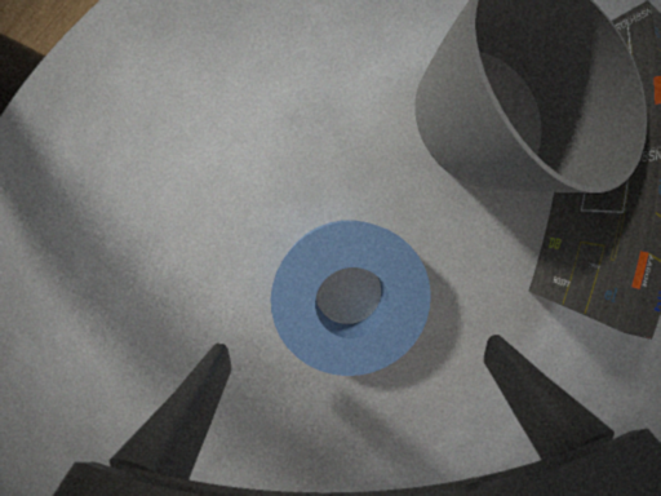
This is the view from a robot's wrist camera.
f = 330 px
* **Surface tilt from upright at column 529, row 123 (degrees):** 90°
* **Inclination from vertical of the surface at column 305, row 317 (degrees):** 90°
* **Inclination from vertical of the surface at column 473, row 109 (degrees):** 2°
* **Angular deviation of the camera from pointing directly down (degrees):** 7°
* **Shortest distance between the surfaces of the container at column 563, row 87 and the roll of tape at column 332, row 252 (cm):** 4 cm
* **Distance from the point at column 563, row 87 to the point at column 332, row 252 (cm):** 14 cm
